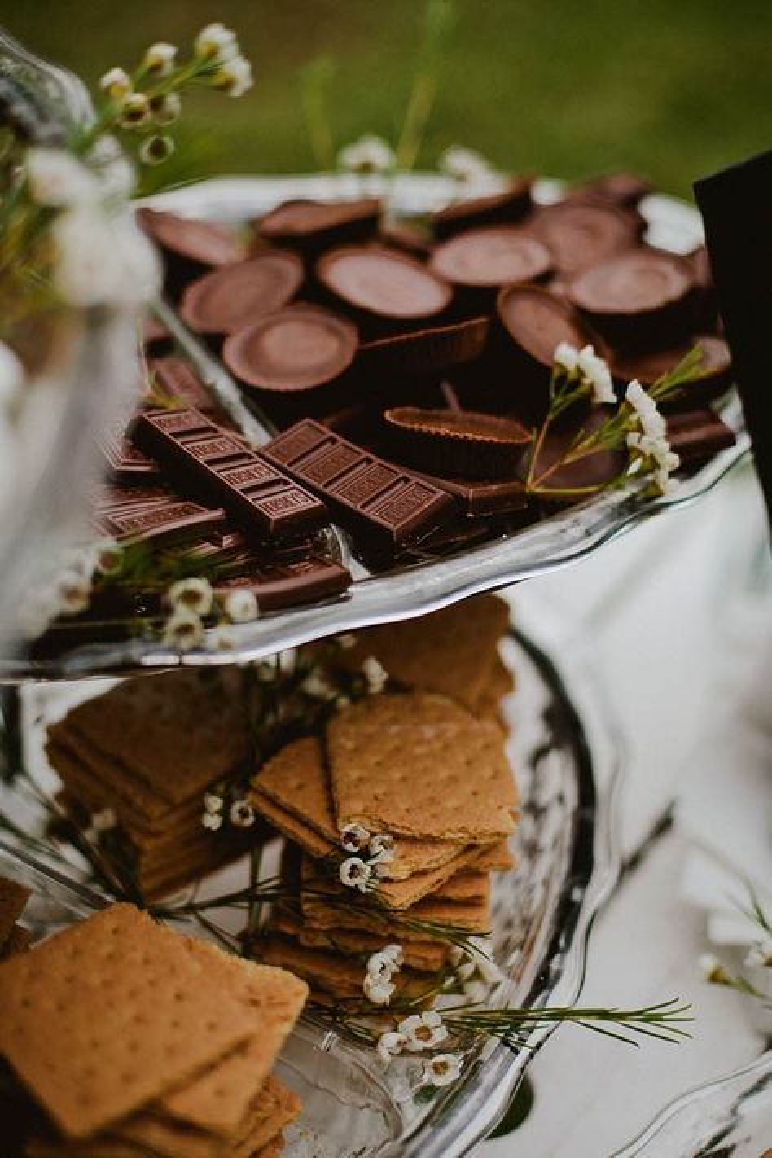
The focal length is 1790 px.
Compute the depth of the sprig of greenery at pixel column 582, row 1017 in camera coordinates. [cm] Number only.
51.0
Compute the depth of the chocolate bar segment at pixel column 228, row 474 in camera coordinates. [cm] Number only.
49.6
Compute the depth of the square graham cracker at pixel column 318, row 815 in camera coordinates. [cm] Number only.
52.2
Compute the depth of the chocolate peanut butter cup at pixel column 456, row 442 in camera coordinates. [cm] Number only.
51.4
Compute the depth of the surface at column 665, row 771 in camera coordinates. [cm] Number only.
65.5
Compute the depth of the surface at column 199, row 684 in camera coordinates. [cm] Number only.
59.0
